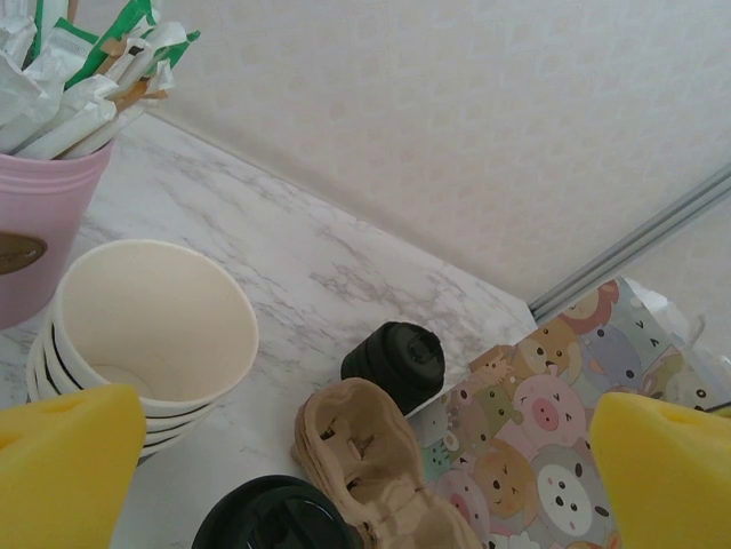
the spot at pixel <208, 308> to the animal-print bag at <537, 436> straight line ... 28.9 cm
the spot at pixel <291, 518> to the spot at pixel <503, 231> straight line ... 69.2 cm
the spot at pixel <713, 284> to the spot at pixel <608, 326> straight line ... 57.6 cm
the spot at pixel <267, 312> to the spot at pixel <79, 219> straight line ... 21.6 cm
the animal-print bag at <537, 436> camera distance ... 37.0 cm
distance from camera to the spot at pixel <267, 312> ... 46.4 cm
